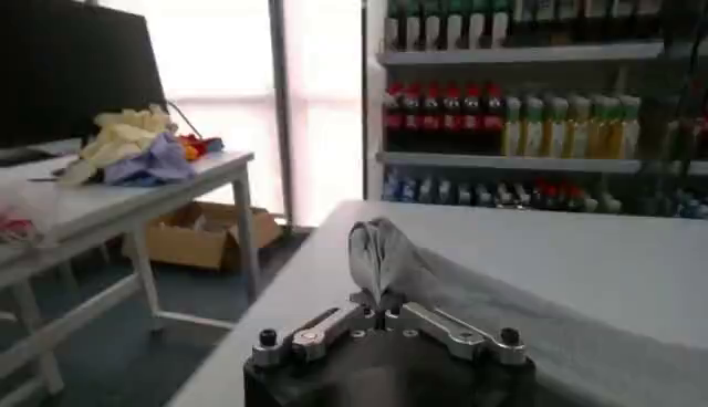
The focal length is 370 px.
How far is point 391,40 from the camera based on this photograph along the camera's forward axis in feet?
4.29

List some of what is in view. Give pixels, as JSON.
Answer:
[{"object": "fabric", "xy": [382, 259]}]

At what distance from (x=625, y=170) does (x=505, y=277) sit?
1.09 m

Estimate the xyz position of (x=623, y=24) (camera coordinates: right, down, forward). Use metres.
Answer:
(0.850, -0.581, 1.148)

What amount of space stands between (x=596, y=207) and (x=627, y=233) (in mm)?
910

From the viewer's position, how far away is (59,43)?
863 millimetres

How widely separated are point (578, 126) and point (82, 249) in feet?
4.59

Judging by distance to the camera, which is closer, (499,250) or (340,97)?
(499,250)

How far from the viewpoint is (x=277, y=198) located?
228.5cm

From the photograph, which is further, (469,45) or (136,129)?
(469,45)

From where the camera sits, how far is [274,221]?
213.7cm

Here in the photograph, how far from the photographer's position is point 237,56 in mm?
2059

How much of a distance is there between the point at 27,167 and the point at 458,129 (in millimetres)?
1311

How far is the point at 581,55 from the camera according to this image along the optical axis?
1155mm

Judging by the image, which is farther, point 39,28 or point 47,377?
point 47,377

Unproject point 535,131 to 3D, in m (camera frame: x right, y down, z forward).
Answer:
(0.622, -0.266, 1.250)

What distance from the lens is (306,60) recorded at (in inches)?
77.56

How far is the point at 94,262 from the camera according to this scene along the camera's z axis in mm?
2063
